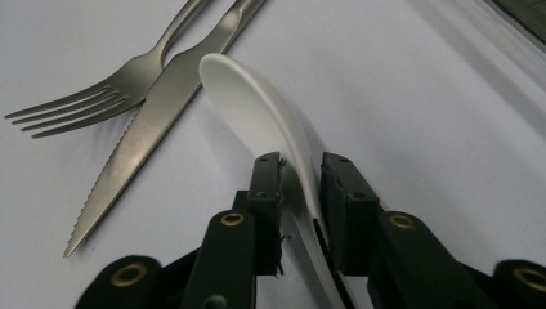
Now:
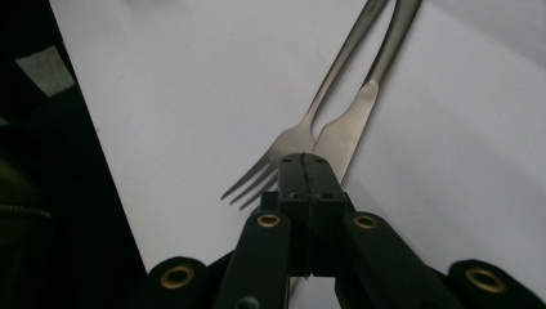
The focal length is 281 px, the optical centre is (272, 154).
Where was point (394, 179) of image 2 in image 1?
[230, 116]
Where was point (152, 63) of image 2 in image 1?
out of view
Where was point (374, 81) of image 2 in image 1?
[240, 12]
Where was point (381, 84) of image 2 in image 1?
[246, 17]
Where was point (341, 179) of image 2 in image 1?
[176, 112]
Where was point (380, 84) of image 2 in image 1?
[243, 18]
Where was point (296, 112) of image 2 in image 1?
[151, 39]
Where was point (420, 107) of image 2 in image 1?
[278, 44]
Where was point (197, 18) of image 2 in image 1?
out of view
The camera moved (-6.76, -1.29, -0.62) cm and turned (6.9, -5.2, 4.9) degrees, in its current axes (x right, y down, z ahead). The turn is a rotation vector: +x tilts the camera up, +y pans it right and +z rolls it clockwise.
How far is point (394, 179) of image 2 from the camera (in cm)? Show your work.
Match in image 1: (230, 116)
Lens distortion: small
With the camera's turn undone = (230, 116) rotated by (-6.9, 5.2, -4.9) degrees = (254, 153)
Parallax in x = 254 - 394 = -140 px
Pixels from centre = 254 - 272 = -18 px
Depth = (focal length * move right - pixels from centre * move ahead) / parallax = (281 * (-6.76) - (-18) * (-0.62)) / (-140) = (-1899.56 - 11.16) / (-140) = -1910.72 / (-140) = 13.6 cm
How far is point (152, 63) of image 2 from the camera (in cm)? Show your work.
Match in image 1: out of view, so can't triangulate
Depth by eye ≈ 20.7 cm
